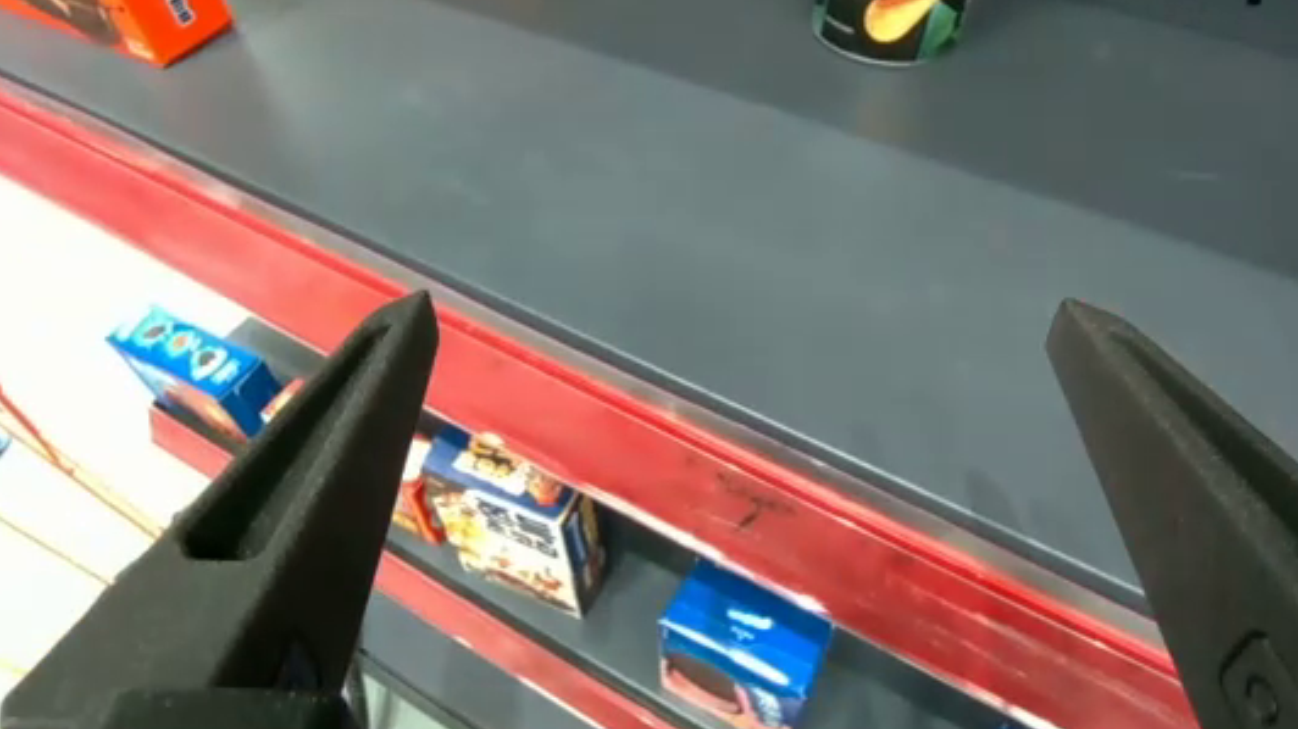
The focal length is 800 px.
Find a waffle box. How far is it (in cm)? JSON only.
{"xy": [518, 520], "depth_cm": 51.0}
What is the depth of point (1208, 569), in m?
0.09
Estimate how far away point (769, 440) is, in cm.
25.4
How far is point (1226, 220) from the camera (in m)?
0.32
